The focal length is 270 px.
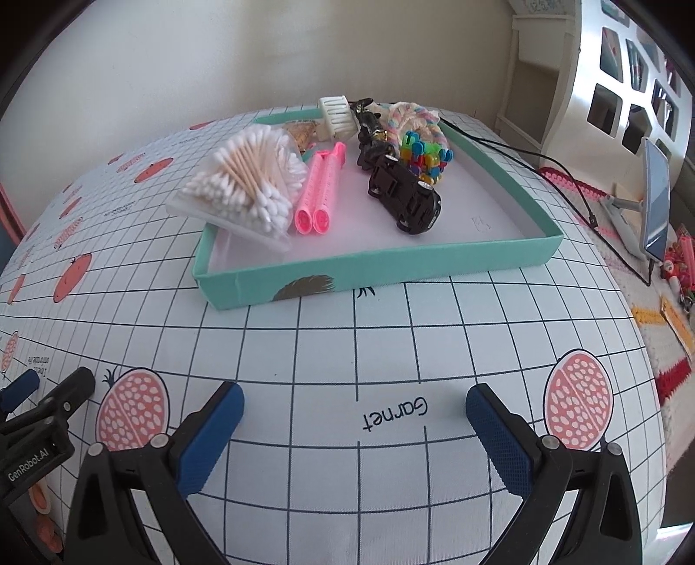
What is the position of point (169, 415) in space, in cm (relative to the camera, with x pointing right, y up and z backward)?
(-9.4, -5.6, -10.6)

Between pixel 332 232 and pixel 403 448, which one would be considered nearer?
pixel 403 448

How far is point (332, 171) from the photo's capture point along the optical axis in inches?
7.34

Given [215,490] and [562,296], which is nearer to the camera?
[215,490]

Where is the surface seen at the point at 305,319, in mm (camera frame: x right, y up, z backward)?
(-24, -7, -139)

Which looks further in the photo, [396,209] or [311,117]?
[311,117]

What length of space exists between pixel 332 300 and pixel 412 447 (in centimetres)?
8.6

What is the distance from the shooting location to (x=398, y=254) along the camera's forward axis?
0.418ft

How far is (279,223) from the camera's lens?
126 millimetres

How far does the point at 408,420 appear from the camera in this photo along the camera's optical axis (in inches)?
4.29

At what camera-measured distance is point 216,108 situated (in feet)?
1.436

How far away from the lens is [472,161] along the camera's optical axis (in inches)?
8.73

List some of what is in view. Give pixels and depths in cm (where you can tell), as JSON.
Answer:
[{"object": "toy car", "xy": [404, 196], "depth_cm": 16.7}, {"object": "table", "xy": [391, 348], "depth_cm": 12.9}, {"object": "crocheted striped mat", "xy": [665, 361]}, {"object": "black cable", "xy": [543, 174]}, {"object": "teal tray", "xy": [391, 270], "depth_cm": 13.8}, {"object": "stand", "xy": [627, 225]}]

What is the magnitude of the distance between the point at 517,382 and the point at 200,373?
16.5 cm

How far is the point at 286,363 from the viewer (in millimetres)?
125

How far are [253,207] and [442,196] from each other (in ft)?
0.511

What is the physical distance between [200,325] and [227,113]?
59.9cm

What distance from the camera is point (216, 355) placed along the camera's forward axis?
0.414 ft
